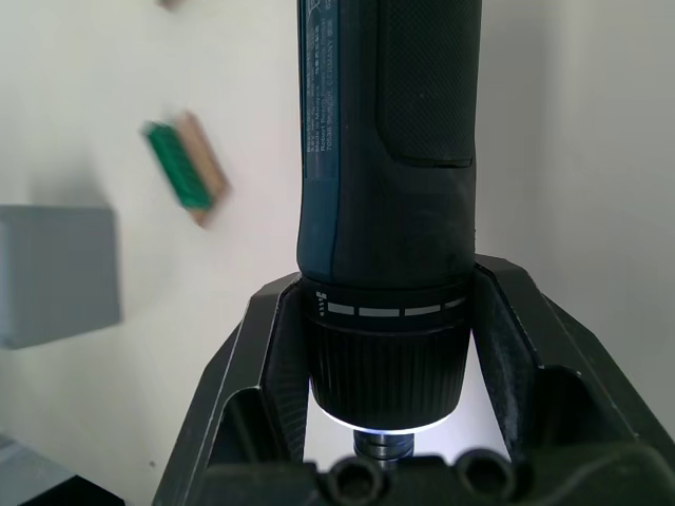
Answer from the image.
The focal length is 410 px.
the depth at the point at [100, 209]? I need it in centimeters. Approximately 21.7 centimeters.
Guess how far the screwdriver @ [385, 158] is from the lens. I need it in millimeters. I'd say 73 millimeters.
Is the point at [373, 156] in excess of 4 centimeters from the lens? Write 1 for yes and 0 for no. 1
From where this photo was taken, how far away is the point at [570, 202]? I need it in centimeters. 12.1 centimeters, roughly.
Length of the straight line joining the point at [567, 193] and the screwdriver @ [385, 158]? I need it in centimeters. The distance is about 7.7 centimeters.
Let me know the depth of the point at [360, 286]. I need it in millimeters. I'd say 77 millimeters.
